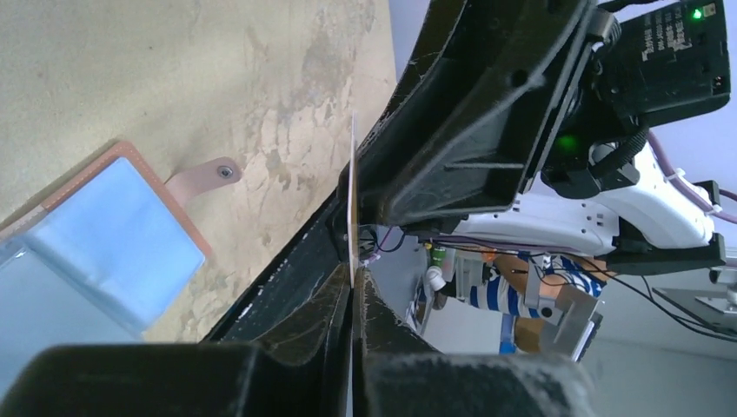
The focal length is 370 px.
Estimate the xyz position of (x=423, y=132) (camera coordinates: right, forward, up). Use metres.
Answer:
(0.022, 0.167, 0.035)

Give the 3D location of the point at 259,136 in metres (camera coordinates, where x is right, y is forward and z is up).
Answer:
(-0.105, 0.342, 0.069)

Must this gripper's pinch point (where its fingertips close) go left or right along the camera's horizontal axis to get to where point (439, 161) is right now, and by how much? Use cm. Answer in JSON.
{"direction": "right", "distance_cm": 3.5}

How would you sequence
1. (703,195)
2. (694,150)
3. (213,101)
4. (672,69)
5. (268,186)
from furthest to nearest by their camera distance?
(694,150) > (703,195) > (268,186) > (213,101) > (672,69)

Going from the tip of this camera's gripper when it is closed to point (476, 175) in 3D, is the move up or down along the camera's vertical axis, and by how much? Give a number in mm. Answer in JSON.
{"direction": "up", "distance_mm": 42}

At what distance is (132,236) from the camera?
22.8cm

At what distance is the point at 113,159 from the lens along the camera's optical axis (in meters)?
0.219

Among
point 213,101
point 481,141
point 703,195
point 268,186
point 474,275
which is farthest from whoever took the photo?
point 474,275

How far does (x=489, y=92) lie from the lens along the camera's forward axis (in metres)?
0.154

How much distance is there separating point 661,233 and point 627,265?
0.071 meters

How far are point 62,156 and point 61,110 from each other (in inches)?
0.94

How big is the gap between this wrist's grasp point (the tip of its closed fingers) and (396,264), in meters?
0.602

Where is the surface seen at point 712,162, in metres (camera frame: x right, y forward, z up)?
(0.515, 0.563, 0.076)

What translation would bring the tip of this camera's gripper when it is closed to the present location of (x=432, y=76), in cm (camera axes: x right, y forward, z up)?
(3.5, 2.3, 8.6)

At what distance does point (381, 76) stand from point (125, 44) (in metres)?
0.442

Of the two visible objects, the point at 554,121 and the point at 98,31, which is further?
the point at 98,31

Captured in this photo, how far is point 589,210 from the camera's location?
0.460 m

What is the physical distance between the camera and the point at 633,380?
9.352 feet

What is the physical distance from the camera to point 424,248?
957 millimetres

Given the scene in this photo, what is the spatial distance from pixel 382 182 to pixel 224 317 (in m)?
0.233

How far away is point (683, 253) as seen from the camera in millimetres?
404

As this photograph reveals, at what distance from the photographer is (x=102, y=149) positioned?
214 mm

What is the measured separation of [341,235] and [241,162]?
7.84 inches

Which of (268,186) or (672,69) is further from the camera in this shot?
(268,186)

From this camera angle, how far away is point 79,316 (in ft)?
0.662

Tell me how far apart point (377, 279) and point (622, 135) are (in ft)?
1.515

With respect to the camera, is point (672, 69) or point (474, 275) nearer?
point (672, 69)
